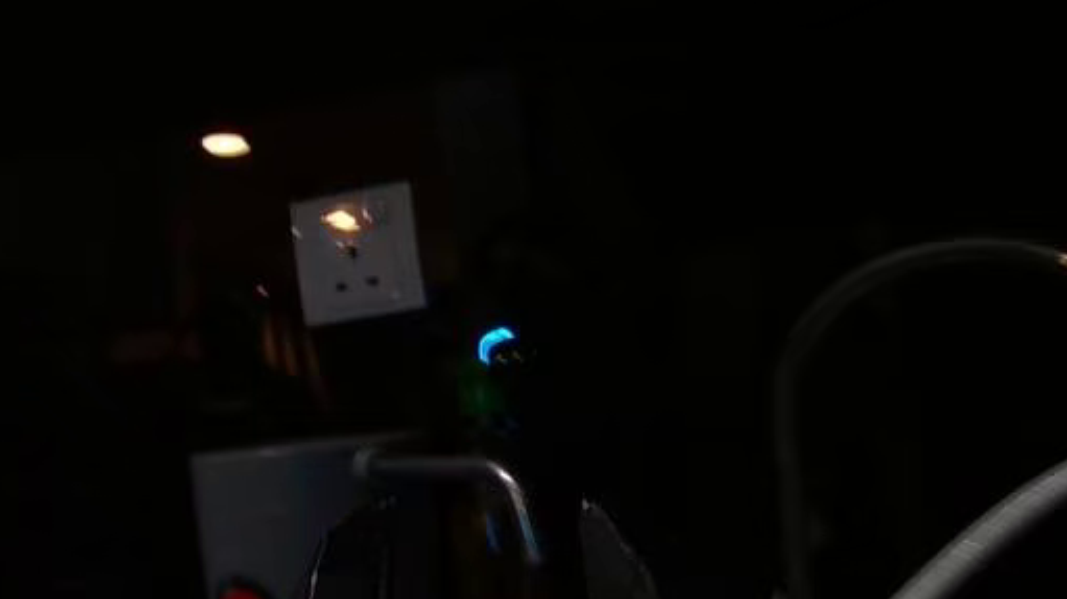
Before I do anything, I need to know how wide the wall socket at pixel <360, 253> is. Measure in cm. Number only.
8.2

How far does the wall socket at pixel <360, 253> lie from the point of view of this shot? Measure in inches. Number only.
21.2

